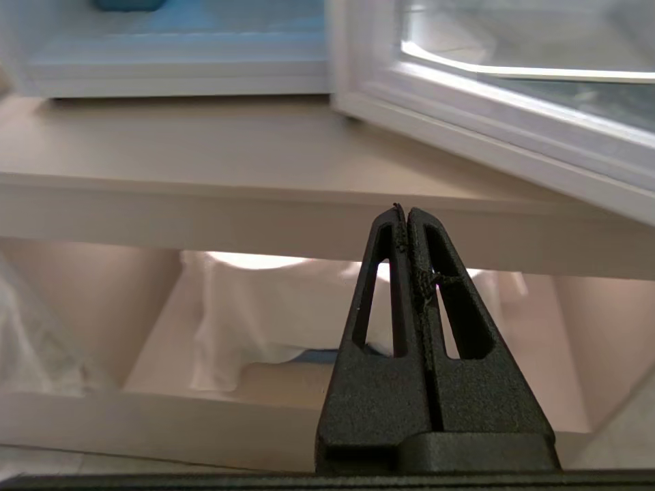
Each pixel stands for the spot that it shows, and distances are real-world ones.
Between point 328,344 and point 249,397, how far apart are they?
172 mm

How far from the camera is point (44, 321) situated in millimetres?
674

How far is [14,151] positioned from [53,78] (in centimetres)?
9.1

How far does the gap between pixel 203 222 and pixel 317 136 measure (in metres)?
0.141

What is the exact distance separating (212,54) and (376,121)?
194 mm

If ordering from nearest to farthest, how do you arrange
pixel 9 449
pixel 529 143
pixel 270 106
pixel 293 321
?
pixel 529 143, pixel 270 106, pixel 293 321, pixel 9 449

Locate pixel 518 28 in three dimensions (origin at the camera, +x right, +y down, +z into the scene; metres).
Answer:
(0.269, -0.306, 0.603)

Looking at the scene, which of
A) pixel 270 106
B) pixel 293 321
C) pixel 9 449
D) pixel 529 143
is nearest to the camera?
pixel 529 143

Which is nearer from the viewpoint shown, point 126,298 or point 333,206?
point 333,206

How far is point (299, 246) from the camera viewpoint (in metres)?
0.452

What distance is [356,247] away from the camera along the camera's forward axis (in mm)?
439

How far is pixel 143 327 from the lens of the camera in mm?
870

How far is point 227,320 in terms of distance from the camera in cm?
75.4

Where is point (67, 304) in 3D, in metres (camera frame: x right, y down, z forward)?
(-0.377, 0.086, 0.685)

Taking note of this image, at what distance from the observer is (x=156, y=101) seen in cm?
51.9

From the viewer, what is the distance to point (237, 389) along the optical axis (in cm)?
80.1

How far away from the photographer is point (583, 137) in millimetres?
316

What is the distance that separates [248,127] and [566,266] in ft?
1.153

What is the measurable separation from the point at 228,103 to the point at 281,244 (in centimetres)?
17.8

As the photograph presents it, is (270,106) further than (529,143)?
Yes

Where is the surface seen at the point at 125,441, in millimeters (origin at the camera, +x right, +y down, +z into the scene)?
(-431, 422, 997)

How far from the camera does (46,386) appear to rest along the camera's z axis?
83.7 centimetres

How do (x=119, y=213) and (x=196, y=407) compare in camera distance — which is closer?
(x=119, y=213)
